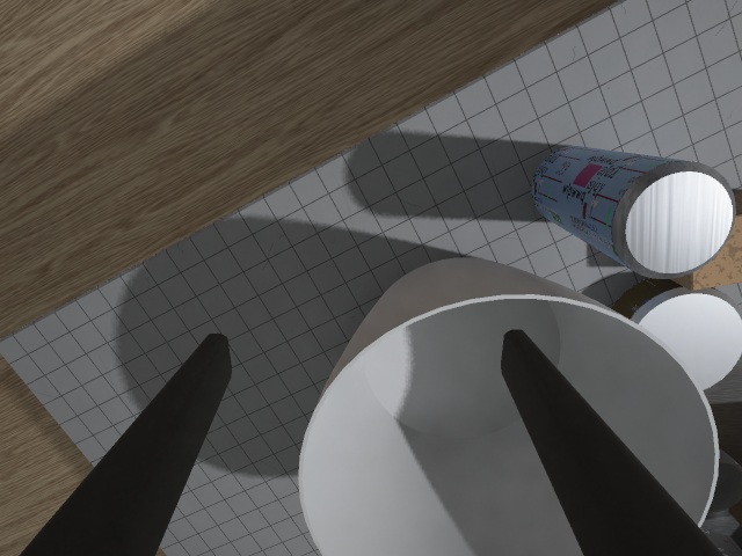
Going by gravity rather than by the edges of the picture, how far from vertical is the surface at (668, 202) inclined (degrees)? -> 90 degrees
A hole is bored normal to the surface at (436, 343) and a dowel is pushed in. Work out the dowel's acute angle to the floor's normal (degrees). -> 0 degrees
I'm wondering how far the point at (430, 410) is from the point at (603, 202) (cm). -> 22.2 centimeters
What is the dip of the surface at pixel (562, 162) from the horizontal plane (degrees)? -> 90 degrees
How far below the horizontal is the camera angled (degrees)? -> 72 degrees
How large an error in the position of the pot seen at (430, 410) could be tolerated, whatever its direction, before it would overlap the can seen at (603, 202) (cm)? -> 2.0 centimeters
